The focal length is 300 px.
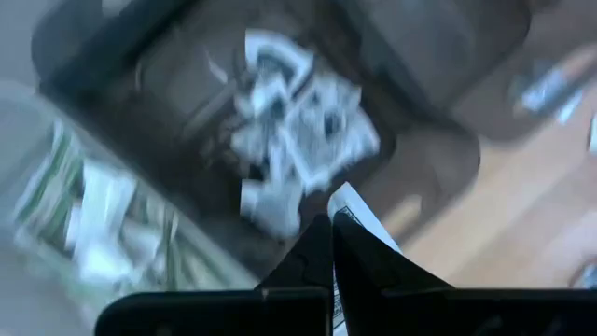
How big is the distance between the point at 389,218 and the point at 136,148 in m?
0.199

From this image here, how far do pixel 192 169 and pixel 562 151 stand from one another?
0.988ft

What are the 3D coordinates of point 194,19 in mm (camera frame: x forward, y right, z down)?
(201, -71, -102)

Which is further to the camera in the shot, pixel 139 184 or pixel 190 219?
pixel 190 219

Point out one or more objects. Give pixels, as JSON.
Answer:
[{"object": "sachet", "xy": [350, 200]}]

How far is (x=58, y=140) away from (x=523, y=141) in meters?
0.342

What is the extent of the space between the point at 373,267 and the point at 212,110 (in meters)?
0.179

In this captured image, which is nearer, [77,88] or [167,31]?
[77,88]

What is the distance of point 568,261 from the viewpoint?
27.4 cm

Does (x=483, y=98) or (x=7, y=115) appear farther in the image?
(x=483, y=98)

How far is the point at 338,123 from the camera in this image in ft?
0.705

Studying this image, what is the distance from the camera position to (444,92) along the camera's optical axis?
0.232 metres

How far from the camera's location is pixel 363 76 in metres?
0.220

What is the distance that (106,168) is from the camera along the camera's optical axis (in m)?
0.185

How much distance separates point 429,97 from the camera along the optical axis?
0.758 feet

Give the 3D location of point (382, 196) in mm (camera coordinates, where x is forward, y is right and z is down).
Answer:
(241, 65, 20)

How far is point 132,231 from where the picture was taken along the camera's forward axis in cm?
19.6

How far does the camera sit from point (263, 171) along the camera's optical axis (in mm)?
220
